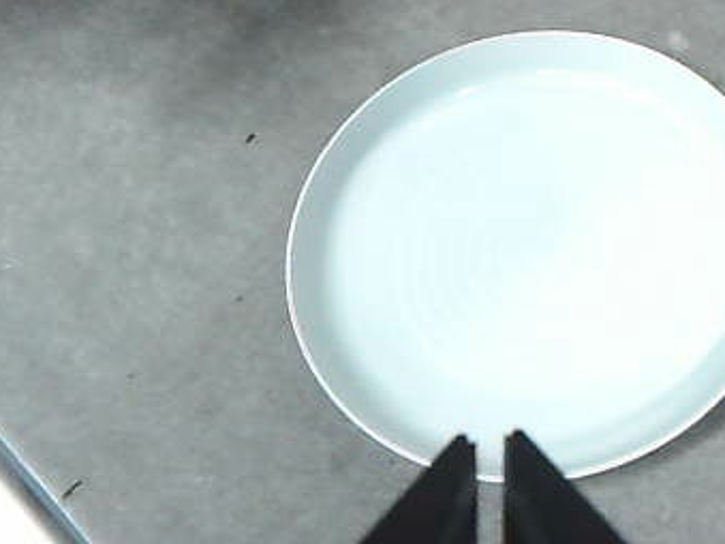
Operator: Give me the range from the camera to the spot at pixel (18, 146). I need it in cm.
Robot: About 46.5 centimetres.
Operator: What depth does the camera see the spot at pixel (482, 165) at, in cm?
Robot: About 38.6 centimetres.
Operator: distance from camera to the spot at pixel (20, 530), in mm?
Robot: About 383 millimetres.
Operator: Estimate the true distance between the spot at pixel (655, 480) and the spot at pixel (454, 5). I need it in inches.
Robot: About 9.0 inches.
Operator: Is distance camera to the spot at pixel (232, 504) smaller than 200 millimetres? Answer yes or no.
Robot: No.
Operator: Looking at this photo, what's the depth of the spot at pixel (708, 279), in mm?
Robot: About 339 millimetres.
